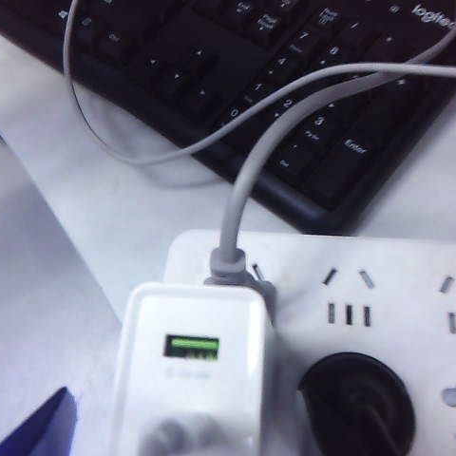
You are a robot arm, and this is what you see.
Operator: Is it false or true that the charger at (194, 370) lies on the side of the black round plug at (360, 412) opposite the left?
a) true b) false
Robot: b
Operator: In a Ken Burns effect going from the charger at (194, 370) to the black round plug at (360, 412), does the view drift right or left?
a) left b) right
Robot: b
